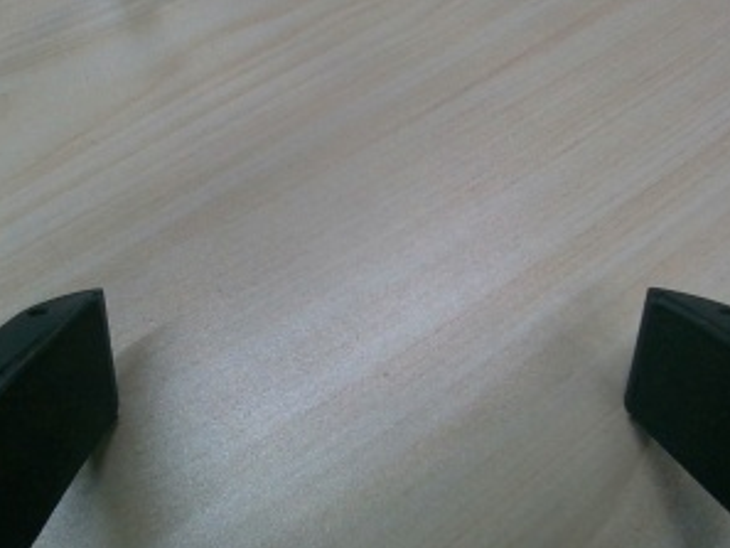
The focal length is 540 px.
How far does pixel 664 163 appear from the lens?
0.433 feet

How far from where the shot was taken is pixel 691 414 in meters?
0.081

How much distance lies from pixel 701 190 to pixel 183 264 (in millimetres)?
118

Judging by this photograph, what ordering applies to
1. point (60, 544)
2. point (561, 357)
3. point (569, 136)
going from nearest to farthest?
point (60, 544) → point (561, 357) → point (569, 136)

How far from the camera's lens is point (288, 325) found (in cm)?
10.6

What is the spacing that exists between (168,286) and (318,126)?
2.08 inches

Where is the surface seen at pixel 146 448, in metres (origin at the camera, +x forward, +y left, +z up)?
(0.093, 0.040, -0.032)

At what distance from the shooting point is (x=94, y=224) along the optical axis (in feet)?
0.368

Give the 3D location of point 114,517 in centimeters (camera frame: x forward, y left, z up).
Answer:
(8.8, 4.3, -4.2)

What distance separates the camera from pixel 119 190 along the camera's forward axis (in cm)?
11.7

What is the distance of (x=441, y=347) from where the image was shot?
0.351 feet

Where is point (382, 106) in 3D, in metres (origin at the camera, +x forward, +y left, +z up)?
(0.134, -0.004, 0.042)

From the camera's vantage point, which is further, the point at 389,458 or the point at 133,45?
the point at 133,45

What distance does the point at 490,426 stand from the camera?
0.101 metres

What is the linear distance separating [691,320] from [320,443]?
0.062 meters

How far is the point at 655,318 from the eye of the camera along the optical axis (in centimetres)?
8.5

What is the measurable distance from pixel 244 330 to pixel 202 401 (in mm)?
16

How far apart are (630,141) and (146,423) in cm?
12.6

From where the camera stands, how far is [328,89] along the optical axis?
135 millimetres

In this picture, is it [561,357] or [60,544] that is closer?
[60,544]

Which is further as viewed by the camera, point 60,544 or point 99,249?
point 99,249

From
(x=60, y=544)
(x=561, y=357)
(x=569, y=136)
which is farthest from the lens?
(x=569, y=136)
